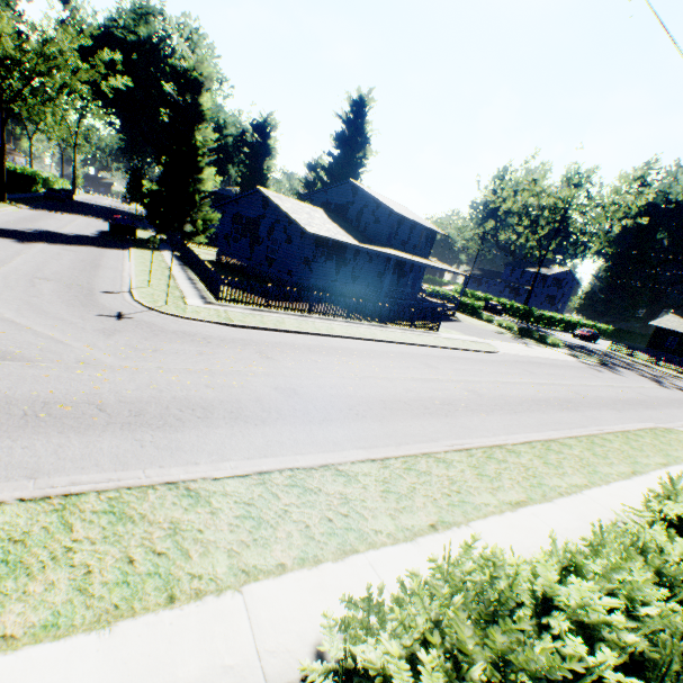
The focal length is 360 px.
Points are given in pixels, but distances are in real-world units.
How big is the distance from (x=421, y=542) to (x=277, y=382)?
5896 millimetres

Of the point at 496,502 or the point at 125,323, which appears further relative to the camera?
the point at 125,323

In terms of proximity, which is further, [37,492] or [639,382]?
[639,382]

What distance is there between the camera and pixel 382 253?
1073 inches

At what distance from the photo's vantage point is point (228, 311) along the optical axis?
16025 mm

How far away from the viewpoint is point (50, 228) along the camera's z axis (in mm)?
25702

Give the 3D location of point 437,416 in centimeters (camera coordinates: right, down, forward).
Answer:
(287, 225, 1082)

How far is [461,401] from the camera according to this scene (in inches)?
502

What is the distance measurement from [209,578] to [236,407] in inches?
172

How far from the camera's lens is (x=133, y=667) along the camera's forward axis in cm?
320

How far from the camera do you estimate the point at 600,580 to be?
429 cm

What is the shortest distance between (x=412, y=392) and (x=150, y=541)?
30.4 ft

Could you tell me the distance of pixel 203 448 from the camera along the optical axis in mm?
6572

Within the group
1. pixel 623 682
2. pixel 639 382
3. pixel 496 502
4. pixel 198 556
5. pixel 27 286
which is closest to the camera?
pixel 623 682

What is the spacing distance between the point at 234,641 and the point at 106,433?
427cm

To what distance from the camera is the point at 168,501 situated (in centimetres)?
507

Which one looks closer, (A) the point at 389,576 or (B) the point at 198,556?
(B) the point at 198,556

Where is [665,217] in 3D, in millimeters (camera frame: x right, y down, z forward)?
(66087, -25275, 74196)

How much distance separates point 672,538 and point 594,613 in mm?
3620

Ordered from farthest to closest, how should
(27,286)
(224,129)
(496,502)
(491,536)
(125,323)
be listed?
(224,129), (27,286), (125,323), (496,502), (491,536)

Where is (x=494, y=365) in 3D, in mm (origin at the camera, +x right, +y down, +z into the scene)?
(8426, 1293, 19920)

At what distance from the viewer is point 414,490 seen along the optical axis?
683cm

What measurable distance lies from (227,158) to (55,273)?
1984 inches
